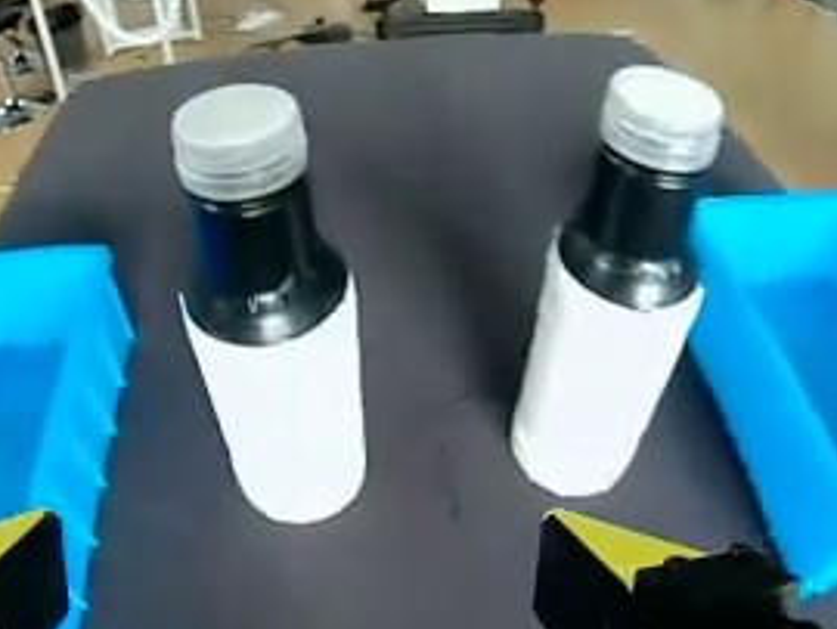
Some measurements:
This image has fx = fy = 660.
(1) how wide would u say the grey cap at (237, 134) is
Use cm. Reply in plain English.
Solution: The grey cap at (237, 134) has a width of 3.7 centimetres.
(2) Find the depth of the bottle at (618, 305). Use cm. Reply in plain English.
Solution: The depth of the bottle at (618, 305) is 21.3 centimetres.
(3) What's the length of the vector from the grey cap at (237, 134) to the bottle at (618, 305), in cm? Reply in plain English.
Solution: Going straight from the grey cap at (237, 134) to the bottle at (618, 305) covers 14.0 centimetres.
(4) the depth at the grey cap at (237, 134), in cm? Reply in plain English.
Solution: The camera is separated from the grey cap at (237, 134) by 17.7 centimetres.
